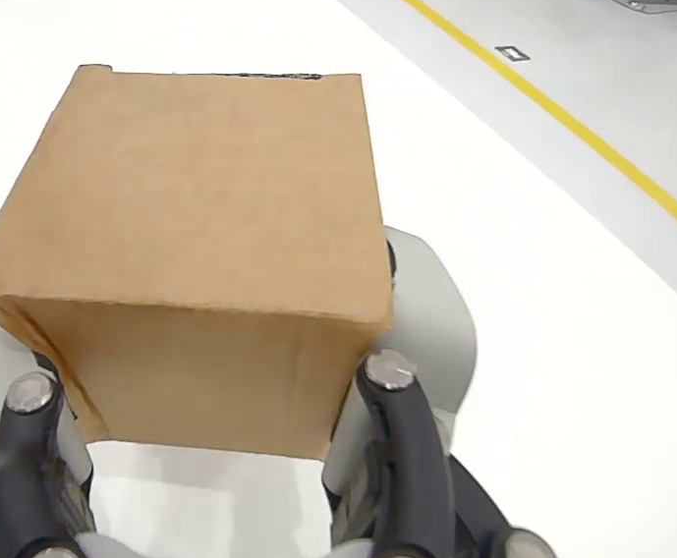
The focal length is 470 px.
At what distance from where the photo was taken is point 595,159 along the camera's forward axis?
178.4 centimetres

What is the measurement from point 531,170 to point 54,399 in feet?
1.249

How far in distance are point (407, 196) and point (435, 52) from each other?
6.433 feet

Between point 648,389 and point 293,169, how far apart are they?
0.865ft

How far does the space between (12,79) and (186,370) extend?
35.1 cm

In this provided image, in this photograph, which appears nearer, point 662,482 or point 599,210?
point 662,482

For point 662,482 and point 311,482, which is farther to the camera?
point 662,482

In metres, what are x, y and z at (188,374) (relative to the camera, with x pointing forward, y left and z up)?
(0.099, 0.032, -0.021)

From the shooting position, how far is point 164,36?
39.9 centimetres

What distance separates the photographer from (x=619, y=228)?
1.558 metres

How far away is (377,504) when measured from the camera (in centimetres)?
7.7

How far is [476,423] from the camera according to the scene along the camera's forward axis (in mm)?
241

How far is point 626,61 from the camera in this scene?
2.464 metres

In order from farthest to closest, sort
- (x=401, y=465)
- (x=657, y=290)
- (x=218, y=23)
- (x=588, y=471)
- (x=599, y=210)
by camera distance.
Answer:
(x=599, y=210) → (x=218, y=23) → (x=657, y=290) → (x=588, y=471) → (x=401, y=465)

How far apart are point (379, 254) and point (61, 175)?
7.1 centimetres

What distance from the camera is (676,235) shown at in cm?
161.0

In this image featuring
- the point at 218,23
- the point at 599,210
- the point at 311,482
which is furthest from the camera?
the point at 599,210

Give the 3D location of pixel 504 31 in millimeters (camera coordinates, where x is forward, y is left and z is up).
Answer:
(2360, -775, 1158)

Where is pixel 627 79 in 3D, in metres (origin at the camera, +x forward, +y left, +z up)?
(2.327, -1.292, 0.896)

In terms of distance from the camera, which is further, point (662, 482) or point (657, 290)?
point (657, 290)

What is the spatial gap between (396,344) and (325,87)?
0.071 meters

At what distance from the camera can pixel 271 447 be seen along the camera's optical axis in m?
0.124

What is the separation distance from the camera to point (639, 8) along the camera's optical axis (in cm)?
309.4
